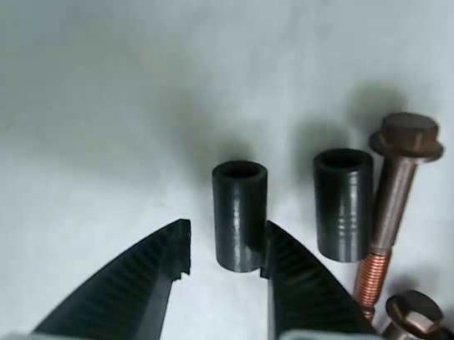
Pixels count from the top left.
Input: How big is the upright sleeve at (240, 205) along its longest side (cm)? Number only.
Output: 3.8
Input: How far from the upright sleeve at (240, 205) is the bolt at (390, 200) (cm)? Number only.
Output: 4.9
Input: the upright sleeve at (240, 205), width
Give it in cm. Number only.
Output: 1.7
